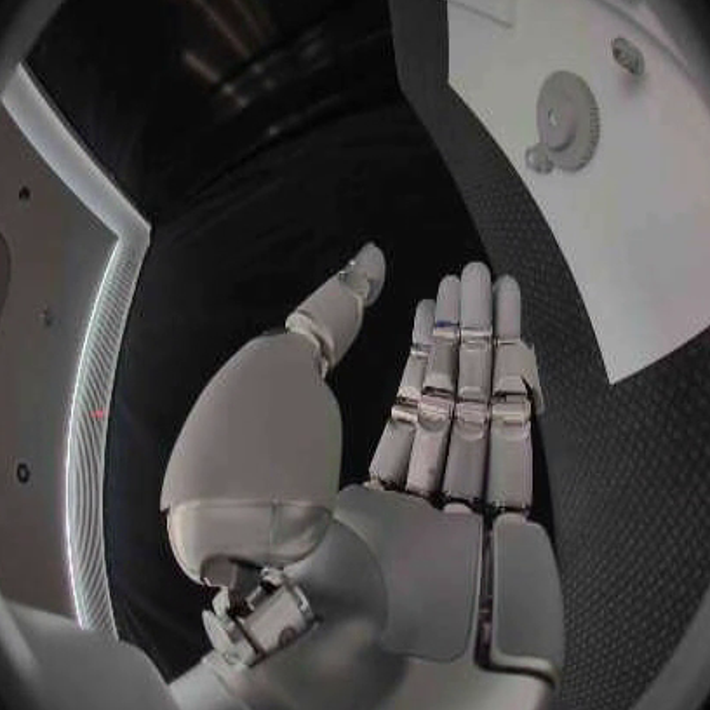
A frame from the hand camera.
The straight-line distance between the surface at <555, 383> and the surface at <428, 277> is 40.5 centimeters.
A string stretched from the surface at <263, 221> to the surface at <324, 241> would measure 25.5 centimeters.
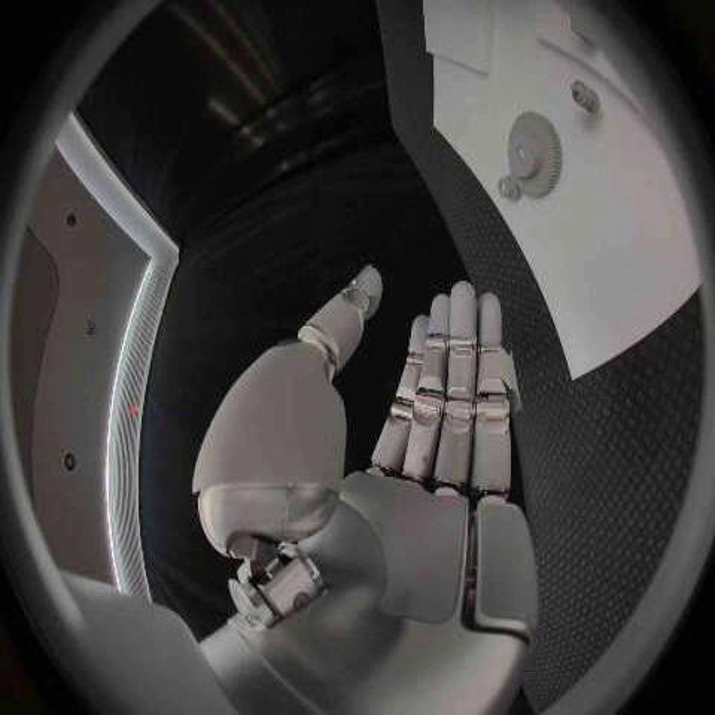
The straight-line distance between the surface at <395, 331> and the surface at <402, 264> is 18.9 centimeters.
A string stretched from the surface at <483, 262> to the surface at <414, 245> would measure 41.6 centimeters.
